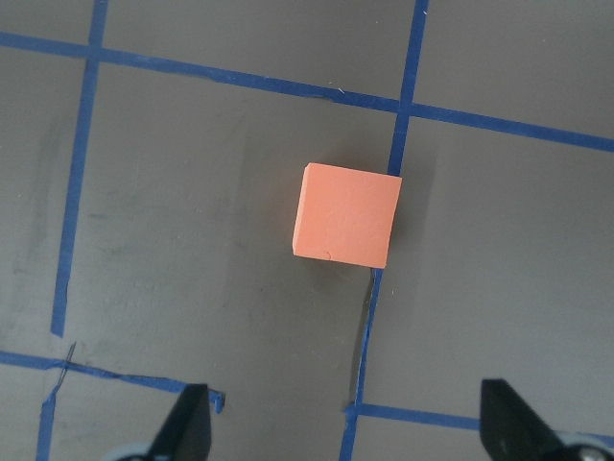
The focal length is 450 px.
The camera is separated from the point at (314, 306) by 34.8 centimetres.
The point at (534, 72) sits 33.8 centimetres from the camera.
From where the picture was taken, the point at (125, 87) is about 33.0 centimetres away.
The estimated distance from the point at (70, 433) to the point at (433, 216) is 33.1 centimetres.
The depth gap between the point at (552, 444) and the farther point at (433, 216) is 23.5 centimetres.
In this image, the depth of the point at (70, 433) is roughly 34.9 centimetres.
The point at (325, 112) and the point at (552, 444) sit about 27.2 centimetres from each other.
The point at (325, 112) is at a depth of 33.6 centimetres.
